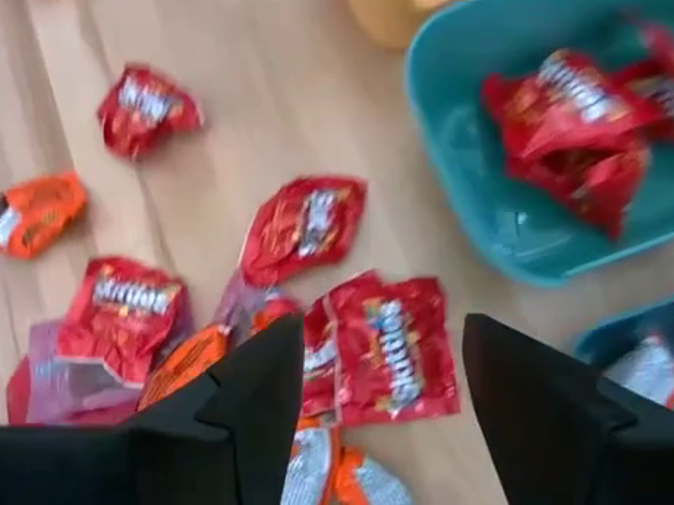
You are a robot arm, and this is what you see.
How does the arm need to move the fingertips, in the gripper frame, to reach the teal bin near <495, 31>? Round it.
7 cm to the right / 7 cm up / 18 cm forward
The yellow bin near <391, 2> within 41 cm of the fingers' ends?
yes
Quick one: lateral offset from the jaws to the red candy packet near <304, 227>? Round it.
3 cm to the left
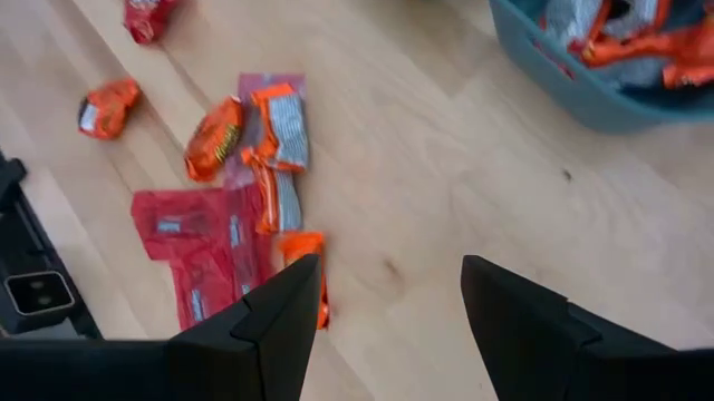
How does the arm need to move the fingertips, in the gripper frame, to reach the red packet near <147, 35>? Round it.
21 cm to the left / 9 cm up / 28 cm forward
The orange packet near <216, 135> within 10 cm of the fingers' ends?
no
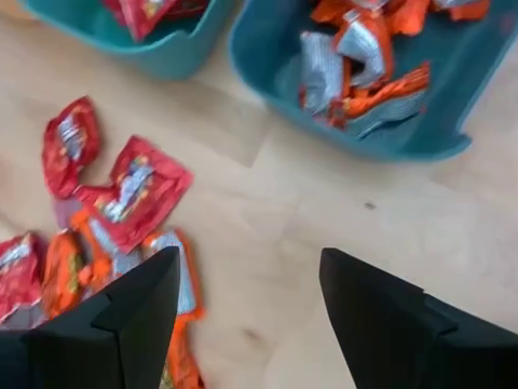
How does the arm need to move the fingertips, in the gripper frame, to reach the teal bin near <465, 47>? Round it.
16 cm to the right / 7 cm up / 16 cm forward
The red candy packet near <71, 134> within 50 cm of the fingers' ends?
yes
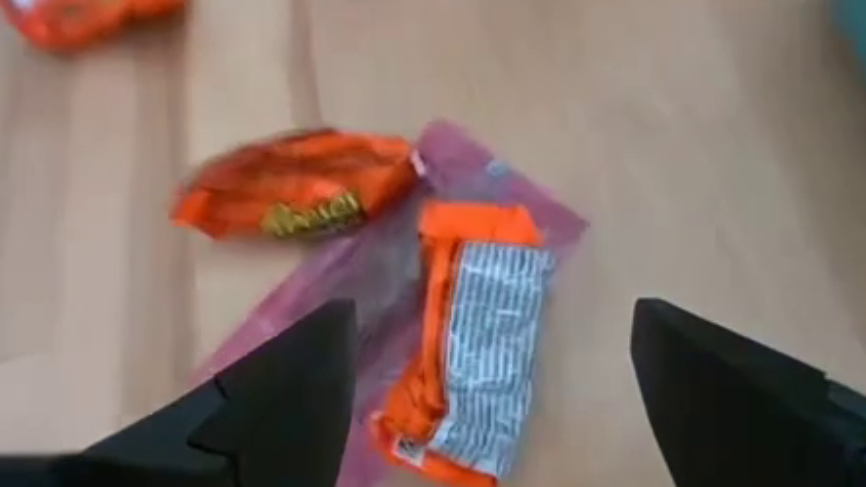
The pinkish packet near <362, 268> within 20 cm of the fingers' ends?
yes
